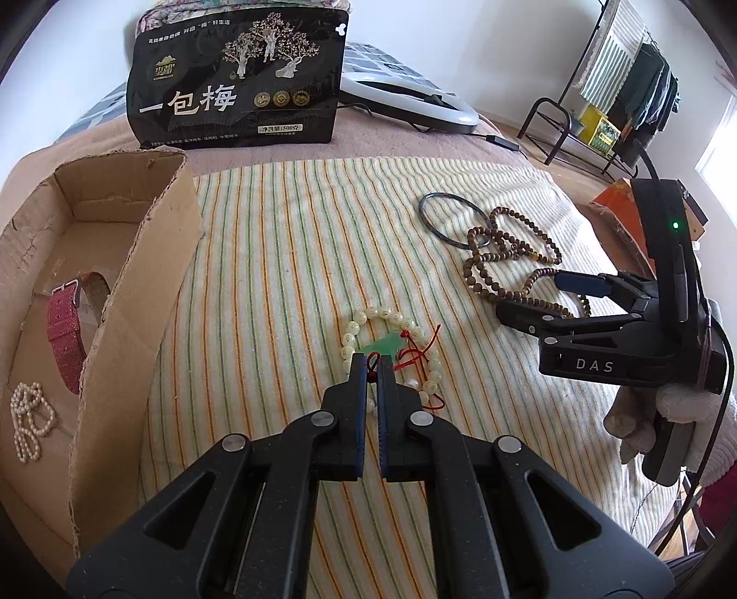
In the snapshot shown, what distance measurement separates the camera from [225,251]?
0.168m

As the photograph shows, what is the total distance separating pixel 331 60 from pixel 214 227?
0.198 m

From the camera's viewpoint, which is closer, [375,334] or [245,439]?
[245,439]

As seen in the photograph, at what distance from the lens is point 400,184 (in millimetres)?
247

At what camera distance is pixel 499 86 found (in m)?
1.381

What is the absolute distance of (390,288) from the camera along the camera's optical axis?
0.585 ft

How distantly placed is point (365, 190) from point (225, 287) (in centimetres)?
13.9

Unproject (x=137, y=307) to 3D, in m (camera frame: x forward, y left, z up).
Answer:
(0.094, 0.101, -0.007)

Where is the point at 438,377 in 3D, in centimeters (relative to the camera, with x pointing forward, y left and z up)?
(14.6, -3.7, -4.7)

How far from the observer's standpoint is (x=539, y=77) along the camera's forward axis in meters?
1.288

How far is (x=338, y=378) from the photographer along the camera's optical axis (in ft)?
0.461

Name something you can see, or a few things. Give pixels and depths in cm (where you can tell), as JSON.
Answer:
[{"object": "open cardboard box", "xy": [138, 286], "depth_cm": 9.3}, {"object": "red watch strap", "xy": [64, 336]}, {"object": "green pendant", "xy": [392, 343], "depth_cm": 15.8}]

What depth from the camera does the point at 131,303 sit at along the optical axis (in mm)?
87

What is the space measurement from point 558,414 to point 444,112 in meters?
0.377

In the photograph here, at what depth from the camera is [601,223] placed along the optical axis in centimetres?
115.2

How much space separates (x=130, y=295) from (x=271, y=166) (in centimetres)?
17.5

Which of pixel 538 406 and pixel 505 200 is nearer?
pixel 538 406

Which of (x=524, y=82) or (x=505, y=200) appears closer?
(x=505, y=200)
